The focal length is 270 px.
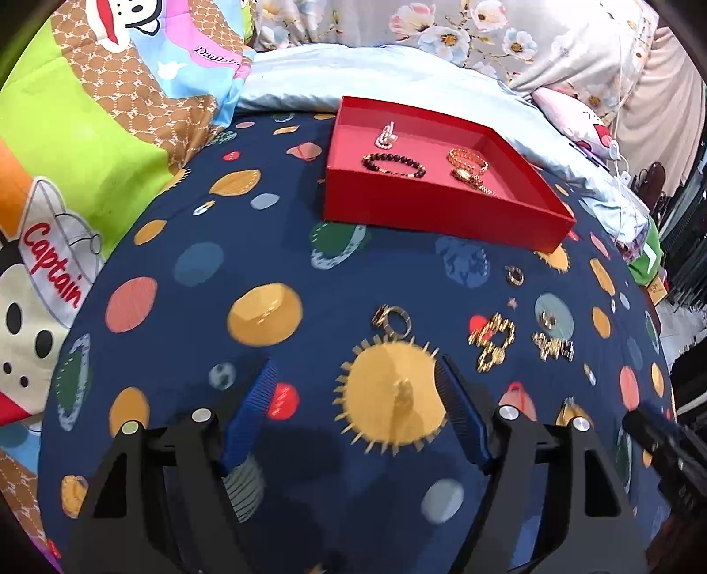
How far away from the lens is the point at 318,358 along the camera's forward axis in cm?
14.8

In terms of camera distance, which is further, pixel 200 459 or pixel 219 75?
pixel 219 75

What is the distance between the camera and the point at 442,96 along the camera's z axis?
0.469 metres

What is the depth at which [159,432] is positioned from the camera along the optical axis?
0.060 metres

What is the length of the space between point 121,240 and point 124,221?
21 mm

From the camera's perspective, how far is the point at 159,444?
0.056 meters

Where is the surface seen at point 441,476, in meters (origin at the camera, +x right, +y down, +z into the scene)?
(0.047, 0.101, 0.114)

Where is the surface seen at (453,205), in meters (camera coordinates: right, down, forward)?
(0.077, -0.063, 0.194)

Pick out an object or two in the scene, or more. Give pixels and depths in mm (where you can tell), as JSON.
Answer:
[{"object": "gold chain", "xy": [493, 342]}, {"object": "dark charm bracelet", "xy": [555, 347]}, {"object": "small hoop", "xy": [515, 276]}, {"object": "sheet", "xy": [186, 265], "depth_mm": 173}, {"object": "gold ring", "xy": [393, 320]}, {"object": "bead bracelet", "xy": [393, 164]}]

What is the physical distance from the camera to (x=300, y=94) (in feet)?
1.138

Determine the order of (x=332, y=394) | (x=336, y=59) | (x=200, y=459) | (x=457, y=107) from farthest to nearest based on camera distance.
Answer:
(x=336, y=59), (x=457, y=107), (x=332, y=394), (x=200, y=459)

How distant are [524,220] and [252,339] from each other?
0.233 meters

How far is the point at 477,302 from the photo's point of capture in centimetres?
18.6

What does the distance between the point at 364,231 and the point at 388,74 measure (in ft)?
1.953

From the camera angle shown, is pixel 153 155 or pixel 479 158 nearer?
pixel 153 155

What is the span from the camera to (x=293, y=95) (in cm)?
34.6

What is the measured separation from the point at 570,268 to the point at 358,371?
26.0cm

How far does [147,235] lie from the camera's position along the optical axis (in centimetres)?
18.6
